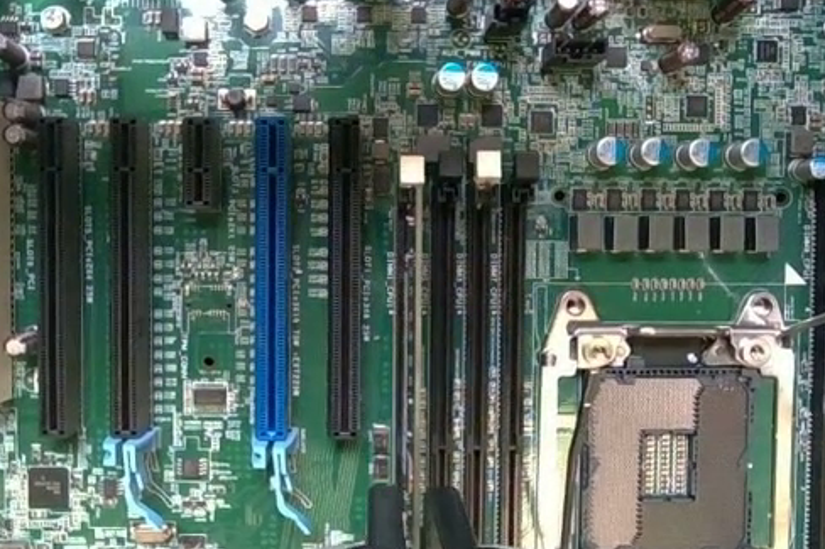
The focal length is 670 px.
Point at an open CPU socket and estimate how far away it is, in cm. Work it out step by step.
Position in the image: (663, 465)
Opposite edges: (540, 452), (792, 454)
Size in the image = sqrt((792 - 540)**2 + (454 - 452)**2) = 252 px
True size ~ 7.7 cm
Distance from the camera = focal length * true size / size in the image = 670 * 7.7 / 252 = 20.5 cm
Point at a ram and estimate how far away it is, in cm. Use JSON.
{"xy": [411, 352], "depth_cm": 19.5}
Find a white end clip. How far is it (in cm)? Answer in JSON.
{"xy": [411, 164], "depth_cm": 17.6}
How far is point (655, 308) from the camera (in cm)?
19.7
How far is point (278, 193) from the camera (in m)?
0.186
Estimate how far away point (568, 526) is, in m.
0.195
